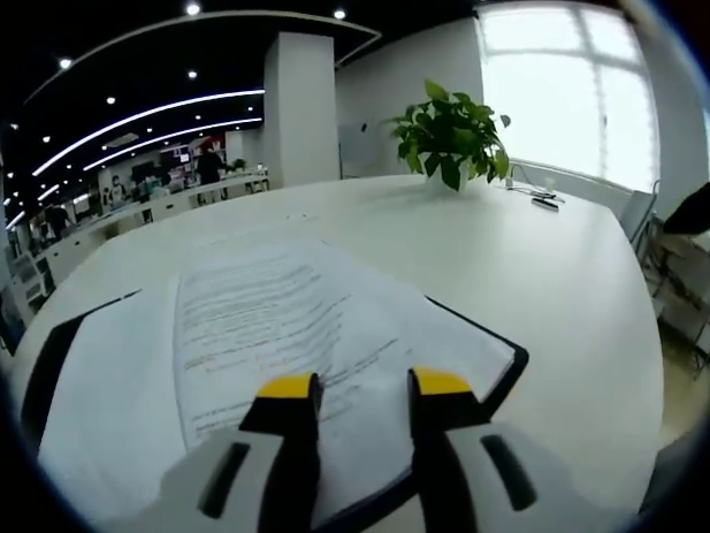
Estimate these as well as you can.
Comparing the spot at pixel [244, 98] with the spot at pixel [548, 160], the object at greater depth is the spot at pixel [244, 98].
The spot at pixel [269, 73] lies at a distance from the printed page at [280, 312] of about 3.29 metres.
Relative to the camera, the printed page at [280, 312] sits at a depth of 0.17 metres.
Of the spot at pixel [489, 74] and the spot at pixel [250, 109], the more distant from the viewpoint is the spot at pixel [250, 109].
